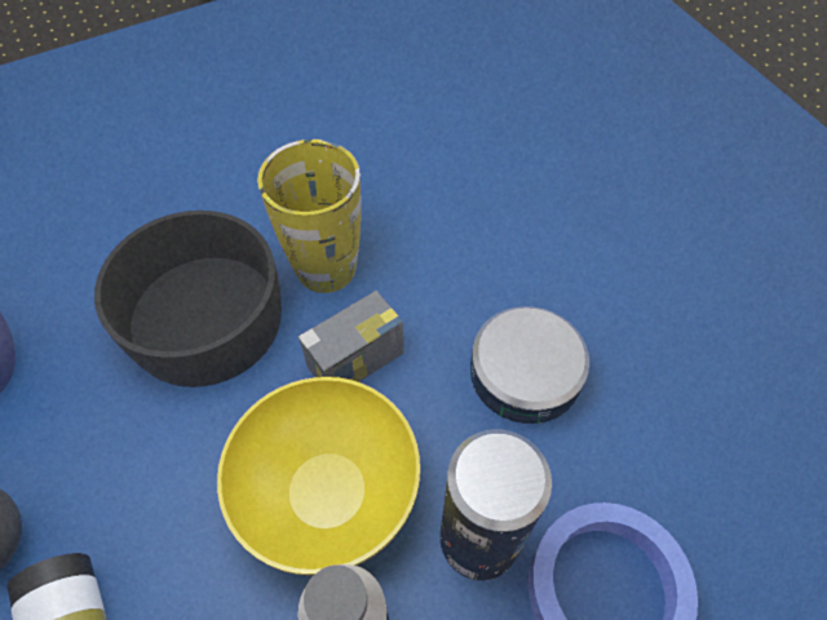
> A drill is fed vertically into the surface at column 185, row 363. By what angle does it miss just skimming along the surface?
2°.
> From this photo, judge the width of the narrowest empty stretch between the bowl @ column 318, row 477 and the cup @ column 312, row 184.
9.4 centimetres.
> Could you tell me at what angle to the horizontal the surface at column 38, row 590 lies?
1°.
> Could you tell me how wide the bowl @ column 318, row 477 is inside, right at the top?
12.4 centimetres.
